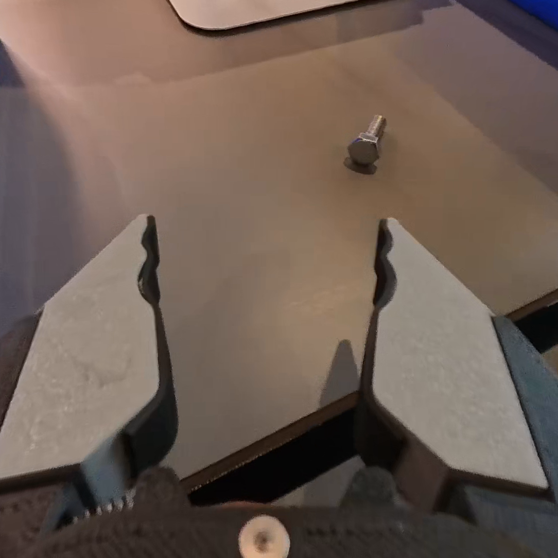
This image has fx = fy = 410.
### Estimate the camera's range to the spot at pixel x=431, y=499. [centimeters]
approximately 6.8 cm

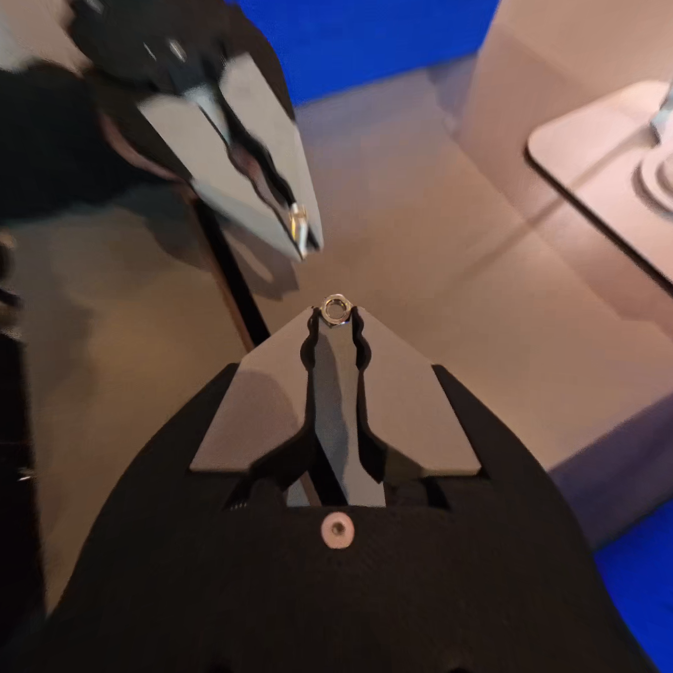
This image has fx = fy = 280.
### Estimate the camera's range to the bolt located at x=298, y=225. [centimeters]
approximately 14.5 cm

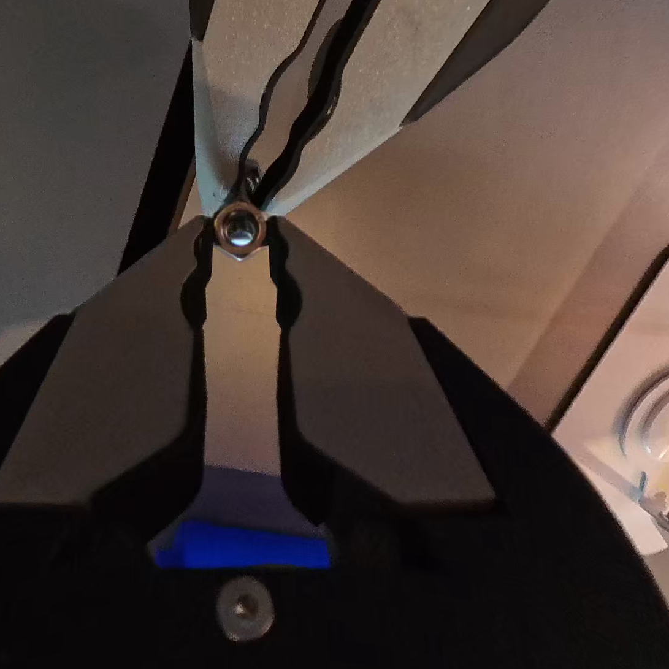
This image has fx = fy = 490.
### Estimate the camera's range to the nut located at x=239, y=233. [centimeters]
approximately 14.0 cm

